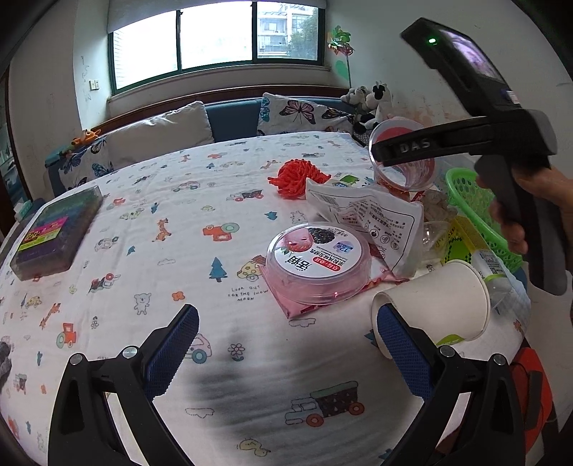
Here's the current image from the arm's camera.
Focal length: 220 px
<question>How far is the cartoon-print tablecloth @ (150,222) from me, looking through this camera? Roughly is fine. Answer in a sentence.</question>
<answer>I'd say 11in.</answer>
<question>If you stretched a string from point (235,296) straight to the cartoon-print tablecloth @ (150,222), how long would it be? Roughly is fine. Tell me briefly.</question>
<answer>Roughly 8in in a straight line.</answer>
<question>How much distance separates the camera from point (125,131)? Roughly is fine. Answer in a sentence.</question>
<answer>I'd say 33in.</answer>
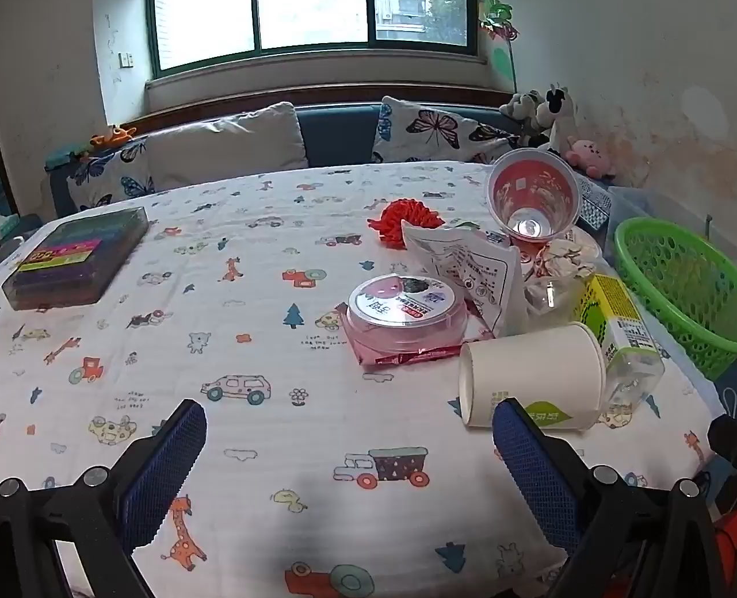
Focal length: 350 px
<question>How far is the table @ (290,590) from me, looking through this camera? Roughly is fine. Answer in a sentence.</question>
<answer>I'd say 5in.</answer>
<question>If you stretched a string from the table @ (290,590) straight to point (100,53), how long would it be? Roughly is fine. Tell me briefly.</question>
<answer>Roughly 76in in a straight line.</answer>
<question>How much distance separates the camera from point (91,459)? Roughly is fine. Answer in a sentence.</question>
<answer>I'd say 7in.</answer>
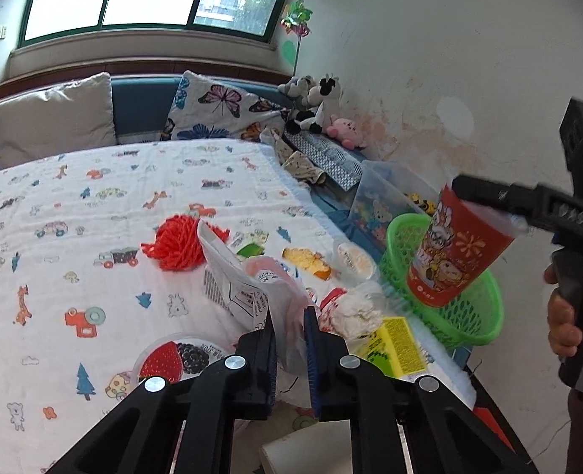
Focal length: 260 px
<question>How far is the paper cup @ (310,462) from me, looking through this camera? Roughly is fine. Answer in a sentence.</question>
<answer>I'd say 4in.</answer>
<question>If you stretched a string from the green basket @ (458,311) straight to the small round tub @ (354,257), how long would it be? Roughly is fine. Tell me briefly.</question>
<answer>Roughly 13in in a straight line.</answer>
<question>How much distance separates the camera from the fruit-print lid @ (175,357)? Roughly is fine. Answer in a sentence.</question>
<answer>I'd say 6in.</answer>
